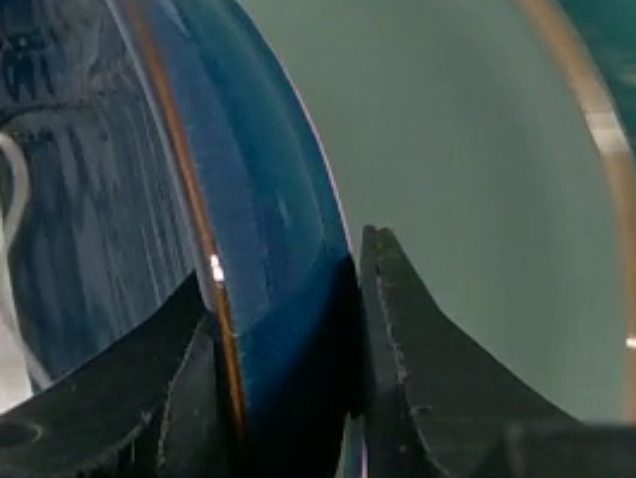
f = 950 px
Operator: ok so the spot at <243, 150> and the blue plate at <87, 126>, which one is further away from the camera in this shot
Reply in plain English.
Robot: Of the spot at <243, 150> and the blue plate at <87, 126>, the more distant from the viewpoint is the blue plate at <87, 126>.
Operator: ok so the spot at <61, 258> and the spot at <514, 80>, which one is further away from the camera in this shot
Reply in plain English.
Robot: Of the spot at <61, 258> and the spot at <514, 80>, the more distant from the viewpoint is the spot at <61, 258>.
Operator: ok so the spot at <457, 49> and the spot at <495, 419>, which one is further away from the camera in this shot
Reply in plain English.
Robot: Of the spot at <457, 49> and the spot at <495, 419>, the more distant from the viewpoint is the spot at <457, 49>.
Operator: What distance separates the spot at <574, 130> from the camera (millimetres)? Reply in plain English.
Robot: The depth of the spot at <574, 130> is 175 millimetres.
Operator: What distance separates the spot at <562, 106> from the camera (millimetres)? Reply in plain English.
Robot: The camera's distance to the spot at <562, 106> comes out to 175 millimetres.
